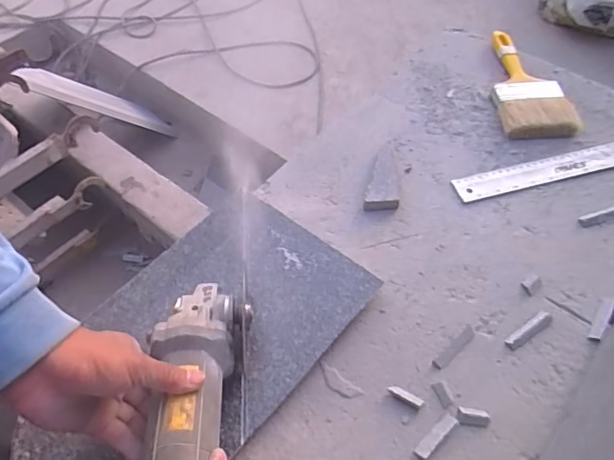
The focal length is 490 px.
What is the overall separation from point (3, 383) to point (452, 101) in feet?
2.173

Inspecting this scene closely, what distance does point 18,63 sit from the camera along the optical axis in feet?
3.601

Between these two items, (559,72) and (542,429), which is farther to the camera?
(559,72)

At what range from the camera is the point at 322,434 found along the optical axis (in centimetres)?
47.1

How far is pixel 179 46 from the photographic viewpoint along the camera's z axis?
6.344 feet

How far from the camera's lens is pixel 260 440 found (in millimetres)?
468

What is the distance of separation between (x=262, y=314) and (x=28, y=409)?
239mm

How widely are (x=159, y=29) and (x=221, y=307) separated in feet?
5.931

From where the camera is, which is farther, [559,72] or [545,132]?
[559,72]

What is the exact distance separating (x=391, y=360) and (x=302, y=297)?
115mm

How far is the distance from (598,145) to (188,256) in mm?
577

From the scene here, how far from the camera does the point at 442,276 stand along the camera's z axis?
0.572 metres

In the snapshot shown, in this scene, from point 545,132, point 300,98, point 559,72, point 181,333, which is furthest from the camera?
point 300,98

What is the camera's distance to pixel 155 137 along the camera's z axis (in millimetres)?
1788

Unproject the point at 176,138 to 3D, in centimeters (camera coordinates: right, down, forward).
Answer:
(-48.4, -33.9, 182.8)

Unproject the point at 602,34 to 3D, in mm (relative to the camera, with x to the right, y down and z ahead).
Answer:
(1136, -753, 1887)

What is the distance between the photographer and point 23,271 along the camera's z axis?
1.124ft

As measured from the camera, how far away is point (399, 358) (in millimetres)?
513

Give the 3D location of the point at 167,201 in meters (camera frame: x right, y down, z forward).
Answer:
(-0.378, -0.077, 1.331)

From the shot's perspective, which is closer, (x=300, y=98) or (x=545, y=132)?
(x=545, y=132)

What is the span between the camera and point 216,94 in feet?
5.575

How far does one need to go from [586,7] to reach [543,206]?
1.535 metres

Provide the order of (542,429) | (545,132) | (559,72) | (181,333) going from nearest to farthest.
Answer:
(181,333) < (542,429) < (545,132) < (559,72)
